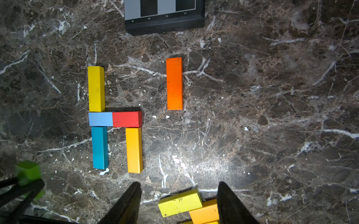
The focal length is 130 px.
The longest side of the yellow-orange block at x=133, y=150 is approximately 90 mm.
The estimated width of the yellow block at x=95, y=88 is 34 mm.
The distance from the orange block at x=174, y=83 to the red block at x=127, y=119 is 118 mm.
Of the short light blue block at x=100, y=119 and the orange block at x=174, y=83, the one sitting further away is the short light blue block.
